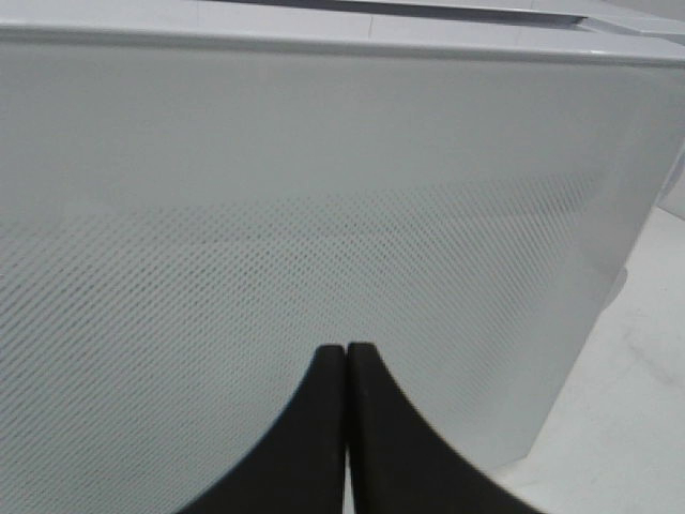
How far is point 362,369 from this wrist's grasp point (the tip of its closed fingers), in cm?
2.0

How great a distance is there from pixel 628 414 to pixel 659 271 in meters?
0.222

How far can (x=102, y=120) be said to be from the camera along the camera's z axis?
128 millimetres

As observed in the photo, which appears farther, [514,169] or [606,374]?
[606,374]

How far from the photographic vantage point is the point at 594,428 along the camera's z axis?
36.5cm

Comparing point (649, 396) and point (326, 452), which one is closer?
point (326, 452)

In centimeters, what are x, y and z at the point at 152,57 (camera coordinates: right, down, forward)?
(-4.4, -4.1, 12.5)

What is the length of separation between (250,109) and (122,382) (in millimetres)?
94

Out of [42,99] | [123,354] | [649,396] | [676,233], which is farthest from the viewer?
[676,233]

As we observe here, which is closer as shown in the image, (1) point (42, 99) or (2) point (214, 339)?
(1) point (42, 99)

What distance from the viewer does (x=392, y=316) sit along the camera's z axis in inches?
7.88

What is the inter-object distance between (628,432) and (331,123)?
33.8cm

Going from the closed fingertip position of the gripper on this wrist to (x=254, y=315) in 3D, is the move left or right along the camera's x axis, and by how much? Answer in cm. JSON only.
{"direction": "left", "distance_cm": 2.8}

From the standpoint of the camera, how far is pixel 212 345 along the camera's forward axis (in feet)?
0.566

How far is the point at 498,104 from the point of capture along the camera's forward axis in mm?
171

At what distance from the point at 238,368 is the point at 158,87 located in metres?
0.098

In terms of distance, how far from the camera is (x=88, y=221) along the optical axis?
0.138 meters

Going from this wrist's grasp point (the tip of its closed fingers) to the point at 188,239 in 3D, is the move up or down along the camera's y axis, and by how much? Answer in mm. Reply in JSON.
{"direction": "up", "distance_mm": 30}

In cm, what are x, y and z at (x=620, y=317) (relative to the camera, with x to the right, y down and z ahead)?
(24.5, 7.4, 46.8)

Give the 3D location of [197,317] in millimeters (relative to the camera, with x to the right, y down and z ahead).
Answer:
(-44, 26, 165)

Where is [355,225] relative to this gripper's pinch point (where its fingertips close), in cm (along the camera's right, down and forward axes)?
(0.5, -3.4, 5.1)

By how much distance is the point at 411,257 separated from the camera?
0.189m

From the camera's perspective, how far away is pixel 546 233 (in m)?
0.213

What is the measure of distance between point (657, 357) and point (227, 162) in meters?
0.424

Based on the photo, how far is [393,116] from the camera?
0.158 m

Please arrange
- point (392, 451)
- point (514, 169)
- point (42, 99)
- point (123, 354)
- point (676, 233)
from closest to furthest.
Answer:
point (392, 451) → point (42, 99) → point (123, 354) → point (514, 169) → point (676, 233)
